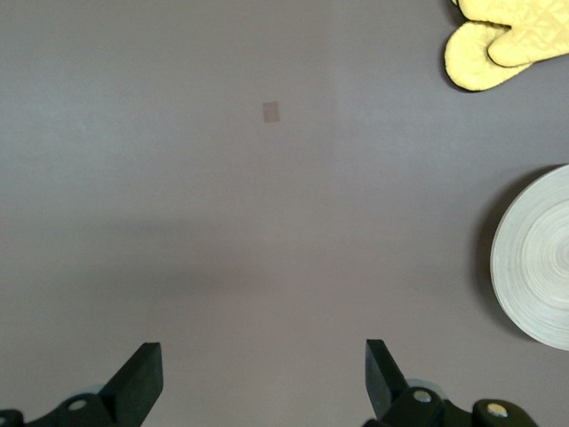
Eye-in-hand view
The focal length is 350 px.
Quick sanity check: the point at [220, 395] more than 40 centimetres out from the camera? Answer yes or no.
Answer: Yes.
